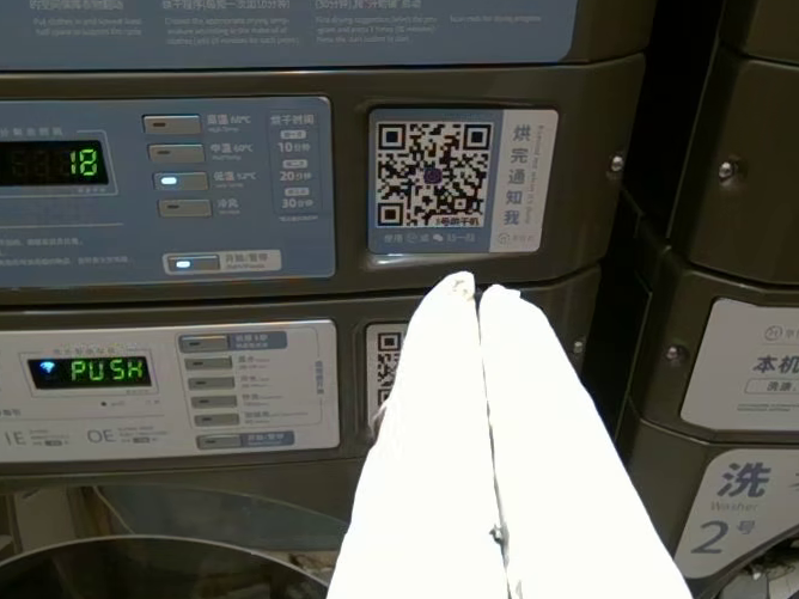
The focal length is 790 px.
Would lifting the display straight up in the picture leave it on the left side of the image?
Answer: yes
Where would you grab the display, its right or left side, to pull it in toward the middle of the image?
Answer: right
